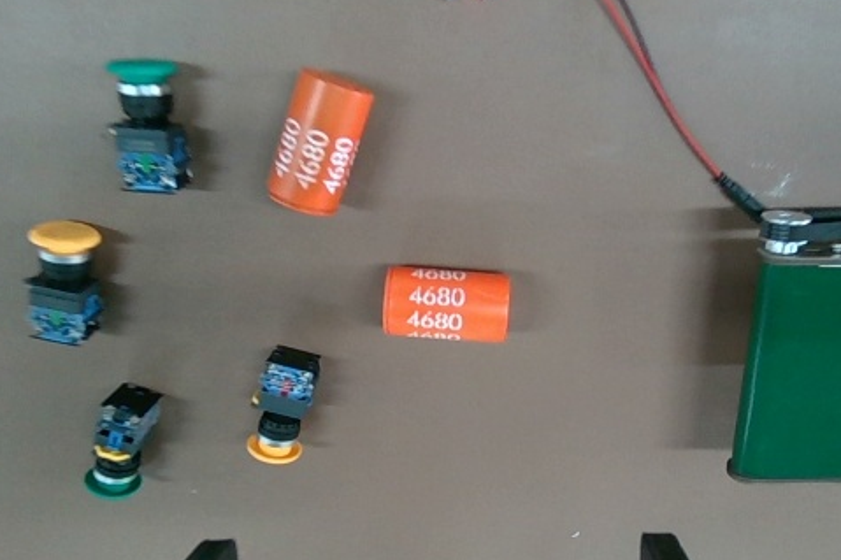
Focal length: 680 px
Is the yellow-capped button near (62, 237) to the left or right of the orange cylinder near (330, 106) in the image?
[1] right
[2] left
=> [2]
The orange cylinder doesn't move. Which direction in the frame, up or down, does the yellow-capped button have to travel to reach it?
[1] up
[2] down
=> [1]
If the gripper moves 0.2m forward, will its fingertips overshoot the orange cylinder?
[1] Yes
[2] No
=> [2]
